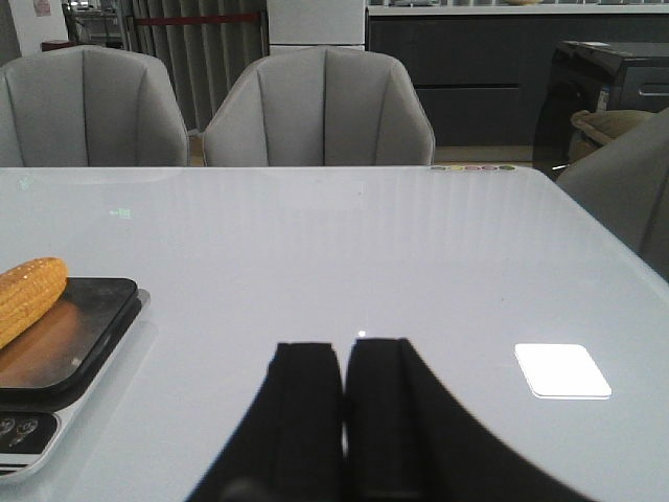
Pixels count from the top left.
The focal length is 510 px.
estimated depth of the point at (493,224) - 64.5 centimetres.
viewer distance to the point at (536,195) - 73.3 centimetres.
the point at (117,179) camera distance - 81.9 centimetres.
